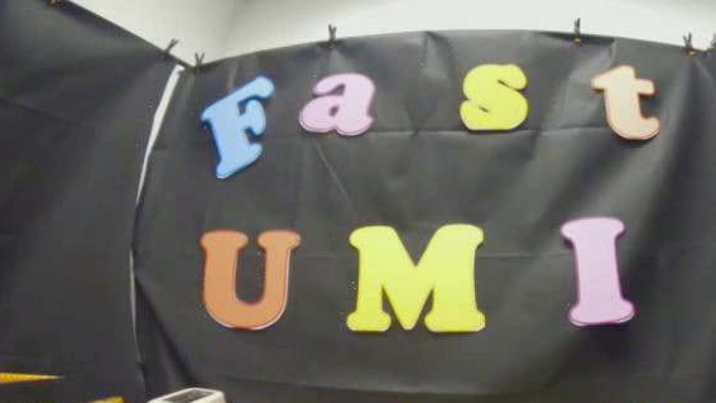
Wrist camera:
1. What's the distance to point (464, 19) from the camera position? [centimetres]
128.4
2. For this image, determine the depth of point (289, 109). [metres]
1.270
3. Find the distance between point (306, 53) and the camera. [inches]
51.9
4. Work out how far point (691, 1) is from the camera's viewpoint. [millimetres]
1195
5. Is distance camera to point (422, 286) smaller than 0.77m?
no
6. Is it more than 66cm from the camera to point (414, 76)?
yes
